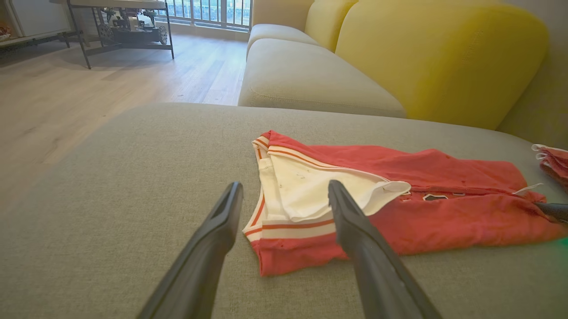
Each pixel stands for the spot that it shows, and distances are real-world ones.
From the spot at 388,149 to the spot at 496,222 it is fifteen centimetres.
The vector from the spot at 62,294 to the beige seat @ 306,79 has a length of seventy-four centimetres.
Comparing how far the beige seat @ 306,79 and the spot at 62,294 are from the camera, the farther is the beige seat @ 306,79.
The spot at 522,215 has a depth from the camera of twenty-seven centimetres.
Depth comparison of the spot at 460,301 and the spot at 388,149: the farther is the spot at 388,149.
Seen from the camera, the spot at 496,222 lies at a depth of twenty-five centimetres.
